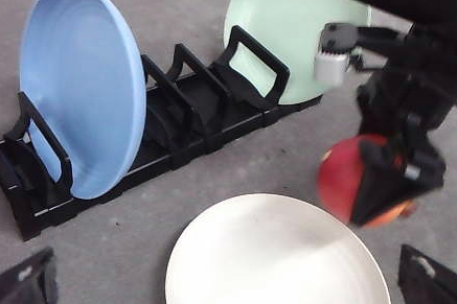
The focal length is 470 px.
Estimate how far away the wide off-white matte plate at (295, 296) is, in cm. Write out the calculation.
Physical span ≈ 20.2 cm
Opposite edges: (166, 296), (388, 296)
Span in pixels = 388 - 166 = 222 px
Depth = focal length × physical span / span in pixels = 470 × 20.2 / 222 = 42.8 cm
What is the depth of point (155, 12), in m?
0.730
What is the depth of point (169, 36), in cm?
69.6
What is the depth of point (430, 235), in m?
0.520
